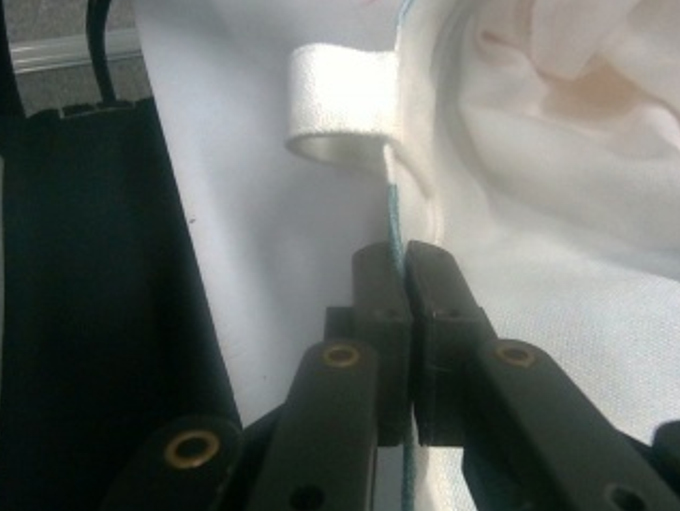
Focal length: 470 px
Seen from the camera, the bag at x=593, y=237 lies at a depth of 169 mm.
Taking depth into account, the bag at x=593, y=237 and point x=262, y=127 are 138 mm apart.
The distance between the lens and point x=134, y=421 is 203 mm.
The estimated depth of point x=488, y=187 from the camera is 172 mm.
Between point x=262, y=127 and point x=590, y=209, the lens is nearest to point x=590, y=209.
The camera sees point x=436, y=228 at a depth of 153 mm.
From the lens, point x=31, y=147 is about 274 mm away.
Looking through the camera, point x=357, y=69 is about 129 mm away.
